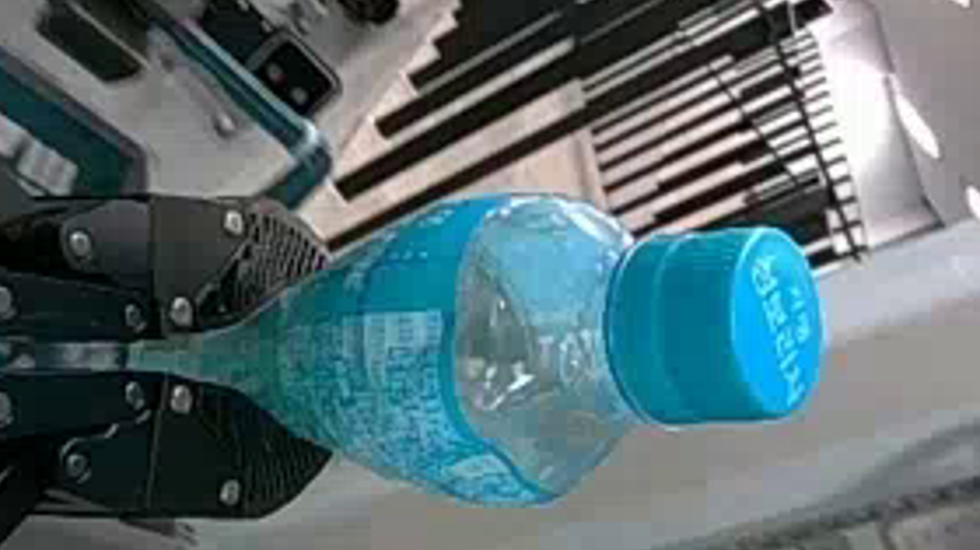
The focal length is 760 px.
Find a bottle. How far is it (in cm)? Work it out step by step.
Location: (505, 334)
Edges: (476, 201), (476, 499)
Apparent span = 499 − 201 = 298 px
True span ≈ 5.0 cm
Depth = focal length × true span / apparent span = 760 × 5.0 / 298 = 12.8 cm
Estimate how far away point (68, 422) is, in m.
0.121
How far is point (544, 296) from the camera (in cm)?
11.8
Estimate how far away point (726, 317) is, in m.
0.105
